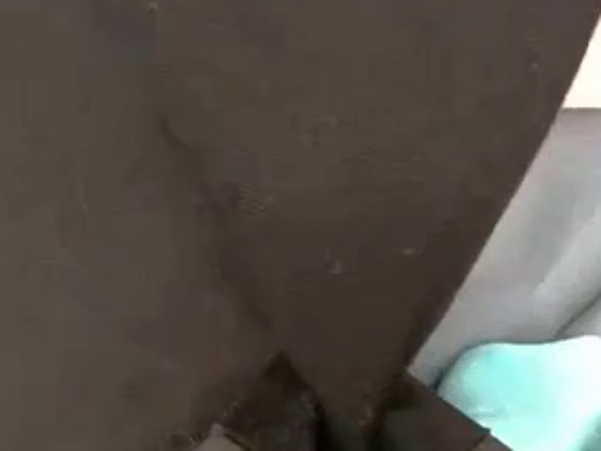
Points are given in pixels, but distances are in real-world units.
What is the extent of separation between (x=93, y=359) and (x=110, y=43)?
8.5 cm

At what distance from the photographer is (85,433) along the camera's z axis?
17.8 centimetres

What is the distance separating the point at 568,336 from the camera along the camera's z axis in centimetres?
16.3

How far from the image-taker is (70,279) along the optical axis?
18.2 centimetres

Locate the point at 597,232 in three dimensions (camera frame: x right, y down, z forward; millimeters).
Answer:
(72, 2, 171)

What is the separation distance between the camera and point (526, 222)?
0.572 ft

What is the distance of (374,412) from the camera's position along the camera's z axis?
0.273 feet

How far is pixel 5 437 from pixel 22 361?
0.022m

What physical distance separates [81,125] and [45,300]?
0.160 feet

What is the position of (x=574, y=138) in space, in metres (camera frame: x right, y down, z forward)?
(0.069, -0.022, 0.179)

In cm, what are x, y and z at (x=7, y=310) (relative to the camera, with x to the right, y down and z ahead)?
(-8.1, 2.4, 18.3)

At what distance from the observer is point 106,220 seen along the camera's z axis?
18.1 cm

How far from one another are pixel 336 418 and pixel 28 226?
0.128 metres

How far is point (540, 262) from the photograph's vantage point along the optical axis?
0.171 meters

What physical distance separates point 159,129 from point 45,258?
1.86 inches

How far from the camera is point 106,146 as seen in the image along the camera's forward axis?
0.183 metres

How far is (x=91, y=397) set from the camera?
7.03 inches

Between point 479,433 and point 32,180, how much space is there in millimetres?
148
